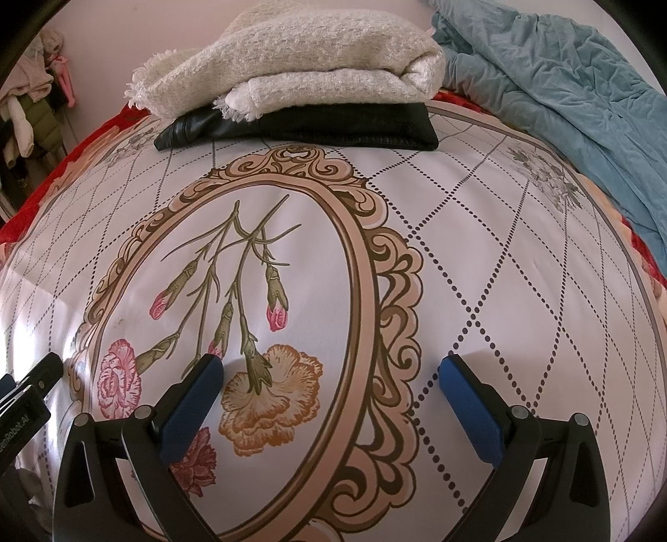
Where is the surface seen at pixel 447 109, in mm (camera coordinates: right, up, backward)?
(215, 335, -391)

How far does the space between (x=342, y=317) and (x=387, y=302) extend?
0.024 m

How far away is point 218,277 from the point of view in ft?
0.442

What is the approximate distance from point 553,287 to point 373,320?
0.439ft

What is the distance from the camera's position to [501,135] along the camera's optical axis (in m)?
0.324

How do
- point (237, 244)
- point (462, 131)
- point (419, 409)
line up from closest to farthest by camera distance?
point (419, 409)
point (237, 244)
point (462, 131)

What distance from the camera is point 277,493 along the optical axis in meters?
0.073

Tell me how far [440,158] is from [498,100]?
1.048 meters

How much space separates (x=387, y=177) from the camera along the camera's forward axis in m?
0.198

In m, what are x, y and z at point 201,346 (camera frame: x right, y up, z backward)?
(-0.066, -0.032, -0.111)

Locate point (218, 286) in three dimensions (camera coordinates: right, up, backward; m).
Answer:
(-0.065, -0.003, -0.131)

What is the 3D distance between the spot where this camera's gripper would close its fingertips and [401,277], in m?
0.051

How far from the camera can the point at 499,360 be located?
10.6 cm

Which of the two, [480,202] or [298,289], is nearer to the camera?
[298,289]

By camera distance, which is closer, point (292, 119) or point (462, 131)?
point (292, 119)

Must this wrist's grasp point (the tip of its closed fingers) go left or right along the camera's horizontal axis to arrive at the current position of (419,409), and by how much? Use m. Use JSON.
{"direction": "right", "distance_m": 0.034}

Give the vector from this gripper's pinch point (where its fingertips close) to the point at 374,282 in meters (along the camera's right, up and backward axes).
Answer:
(0.018, 0.035, -0.006)

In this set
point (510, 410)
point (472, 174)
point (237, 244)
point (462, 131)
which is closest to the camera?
point (510, 410)

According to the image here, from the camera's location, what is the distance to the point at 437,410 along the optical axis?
9.6 centimetres

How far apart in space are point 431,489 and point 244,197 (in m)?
0.211

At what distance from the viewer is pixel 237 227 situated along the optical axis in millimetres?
158

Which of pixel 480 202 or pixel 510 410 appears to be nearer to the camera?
pixel 510 410

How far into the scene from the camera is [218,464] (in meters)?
0.078

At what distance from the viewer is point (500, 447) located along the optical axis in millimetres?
52

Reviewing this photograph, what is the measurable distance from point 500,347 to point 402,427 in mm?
65

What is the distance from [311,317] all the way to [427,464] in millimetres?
86

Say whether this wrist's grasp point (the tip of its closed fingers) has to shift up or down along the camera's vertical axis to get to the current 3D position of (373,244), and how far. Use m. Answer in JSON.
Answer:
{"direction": "up", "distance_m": 0.058}
